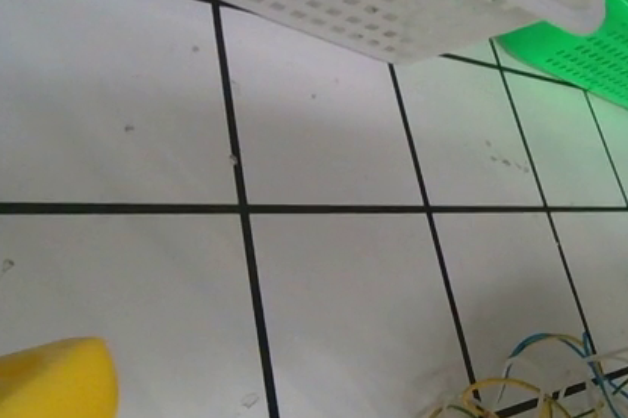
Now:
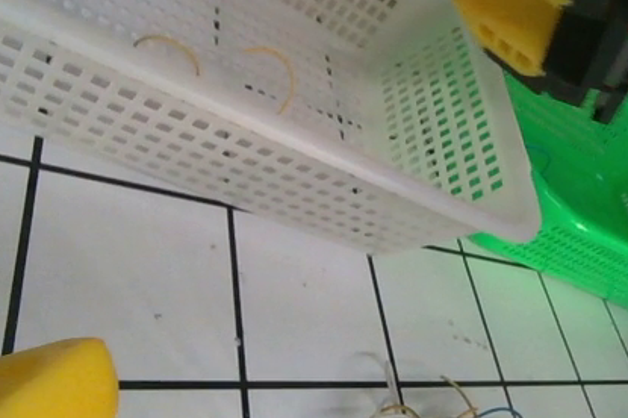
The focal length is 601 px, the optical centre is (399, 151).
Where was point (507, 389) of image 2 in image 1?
[551, 215]
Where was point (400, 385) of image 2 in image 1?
[430, 210]
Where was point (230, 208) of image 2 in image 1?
[216, 3]
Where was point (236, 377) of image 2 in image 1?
[234, 201]
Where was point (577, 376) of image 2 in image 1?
[625, 202]
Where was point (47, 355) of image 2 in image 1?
on the gripper
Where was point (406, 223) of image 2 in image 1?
[435, 14]
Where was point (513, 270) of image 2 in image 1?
[556, 87]
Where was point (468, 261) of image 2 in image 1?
[505, 76]
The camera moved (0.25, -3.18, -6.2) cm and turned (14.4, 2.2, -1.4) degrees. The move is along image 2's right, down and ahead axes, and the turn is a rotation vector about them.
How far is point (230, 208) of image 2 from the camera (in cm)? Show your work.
In image 1: (216, 3)
Lens distortion: small
With the camera's turn undone = (216, 3) rotated by (-14.4, -2.2, 1.4) degrees = (198, 152)
Parallax in y = 152 − 208 = -56 px
Pixels from centre = 152 − 151 = 1 px
Depth = (focal length × move down − pixels from centre × move ahead) ÷ parallax = (601 × (-3.18) − 1 × (-6.2)) ÷ (-56) = (-1911.18 − (-6.2)) ÷ (-56) = -1904.98 ÷ (-56) = 34.0 cm
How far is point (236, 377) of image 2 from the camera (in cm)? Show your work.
In image 1: (234, 201)
Lens distortion: small
With the camera's turn undone = (234, 201) rotated by (-14.4, -2.2, 1.4) degrees = (196, 357)
Parallax in x = 196 − 236 = -40 px
Pixels from centre = 196 − 399 = -203 px
Depth = (focal length × move right − pixels from centre × move ahead) ÷ parallax = (601 × 0.25 − (-203) × (-6.2)) ÷ (-40) = (150.25 − 1258.6) ÷ (-40) = -1108.35 ÷ (-40) = 27.7 cm
